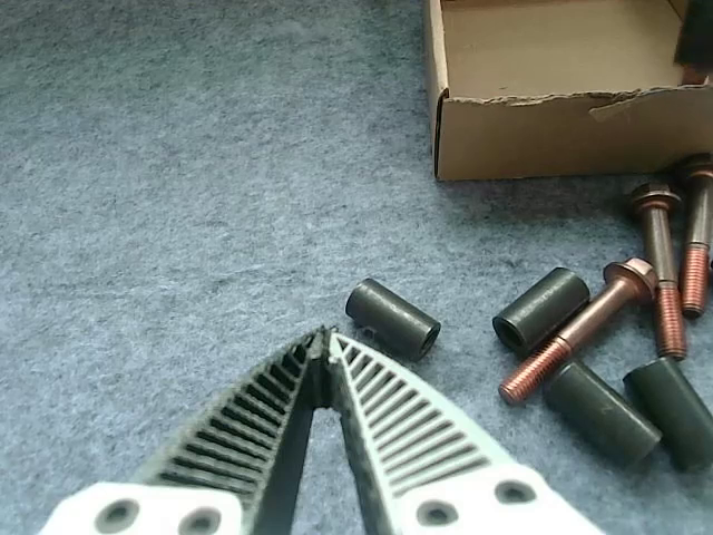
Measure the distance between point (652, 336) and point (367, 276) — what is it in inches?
4.43

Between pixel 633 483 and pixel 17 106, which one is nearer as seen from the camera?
pixel 633 483

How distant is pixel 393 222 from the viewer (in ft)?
0.759

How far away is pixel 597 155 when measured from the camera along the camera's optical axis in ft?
0.723

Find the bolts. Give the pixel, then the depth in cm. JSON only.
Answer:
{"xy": [579, 331], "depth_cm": 18.4}

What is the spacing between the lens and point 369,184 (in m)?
0.245

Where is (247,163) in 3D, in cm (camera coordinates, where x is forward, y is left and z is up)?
(26.1, 5.7, 5.4)

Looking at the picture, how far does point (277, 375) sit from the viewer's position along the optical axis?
0.109 m

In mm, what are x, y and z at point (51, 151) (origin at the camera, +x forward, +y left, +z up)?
(282, 171, 64)

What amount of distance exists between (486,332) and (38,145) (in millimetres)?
265

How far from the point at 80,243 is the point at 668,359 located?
25.3 cm

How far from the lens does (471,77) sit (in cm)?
27.6

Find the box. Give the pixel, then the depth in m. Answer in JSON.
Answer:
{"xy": [546, 127], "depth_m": 0.206}

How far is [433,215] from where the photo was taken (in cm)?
23.1

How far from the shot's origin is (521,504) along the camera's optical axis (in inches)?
2.86

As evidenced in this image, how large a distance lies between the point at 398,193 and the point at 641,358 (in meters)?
0.122

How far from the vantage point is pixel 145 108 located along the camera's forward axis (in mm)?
293

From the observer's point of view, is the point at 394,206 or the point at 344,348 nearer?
the point at 344,348

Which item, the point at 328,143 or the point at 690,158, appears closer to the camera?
the point at 690,158
